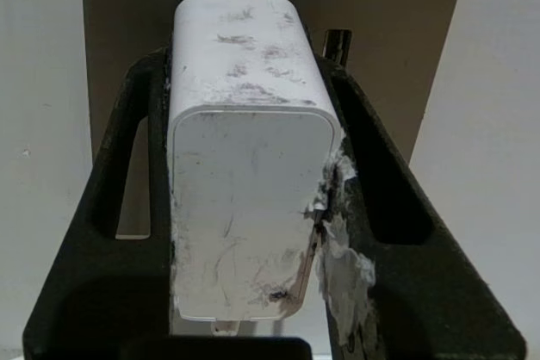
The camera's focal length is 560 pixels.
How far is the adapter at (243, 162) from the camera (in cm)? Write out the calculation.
Real size ≈ 2.5 cm
Opposite edges: (167, 159), (326, 167)
Size in the image = √((326 − 167)² + (167 − 159)²) = 159 px
Depth = focal length × real size ÷ size in the image = 560 × 2.5 ÷ 159 = 8.8 cm
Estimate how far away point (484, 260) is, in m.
0.176
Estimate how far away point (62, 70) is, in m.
0.143
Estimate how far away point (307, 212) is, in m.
0.095
